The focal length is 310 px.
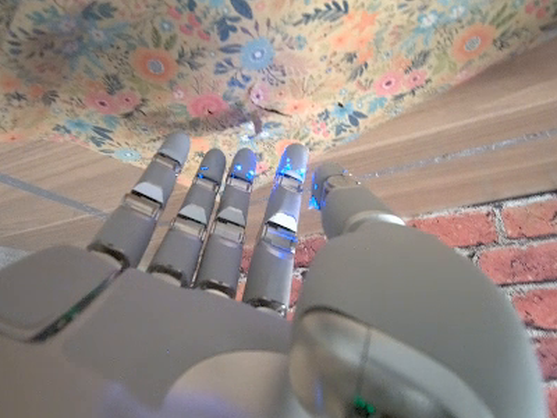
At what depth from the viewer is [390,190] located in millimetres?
471

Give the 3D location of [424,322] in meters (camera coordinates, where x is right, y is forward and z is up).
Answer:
(0.022, 0.050, -0.016)

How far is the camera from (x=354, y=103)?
209 mm

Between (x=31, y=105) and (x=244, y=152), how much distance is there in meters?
0.119

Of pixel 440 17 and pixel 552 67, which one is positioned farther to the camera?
pixel 552 67

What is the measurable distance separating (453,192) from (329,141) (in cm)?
37.4

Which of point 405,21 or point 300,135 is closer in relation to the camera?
point 405,21

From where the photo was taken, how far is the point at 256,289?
11.3 centimetres

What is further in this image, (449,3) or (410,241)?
(449,3)

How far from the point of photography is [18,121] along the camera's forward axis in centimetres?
16.3

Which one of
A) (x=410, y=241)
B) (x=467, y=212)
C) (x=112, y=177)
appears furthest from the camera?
(x=467, y=212)

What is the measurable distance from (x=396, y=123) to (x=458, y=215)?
40.3cm

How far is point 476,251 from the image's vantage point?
1.957ft

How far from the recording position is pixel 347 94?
0.653 feet

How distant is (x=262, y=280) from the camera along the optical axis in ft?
0.379

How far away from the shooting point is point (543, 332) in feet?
1.806

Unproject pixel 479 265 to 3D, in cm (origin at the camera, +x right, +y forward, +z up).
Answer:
(34.8, 58.9, -9.3)

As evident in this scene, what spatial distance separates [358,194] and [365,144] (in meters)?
0.229

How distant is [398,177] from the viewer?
42.6 cm

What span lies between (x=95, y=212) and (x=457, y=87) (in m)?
0.399

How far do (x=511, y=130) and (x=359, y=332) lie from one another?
1.257 ft

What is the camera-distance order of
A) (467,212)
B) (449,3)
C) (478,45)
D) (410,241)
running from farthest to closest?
(467,212) > (478,45) > (449,3) > (410,241)

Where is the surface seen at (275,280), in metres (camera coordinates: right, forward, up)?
(-0.002, 0.117, -0.025)
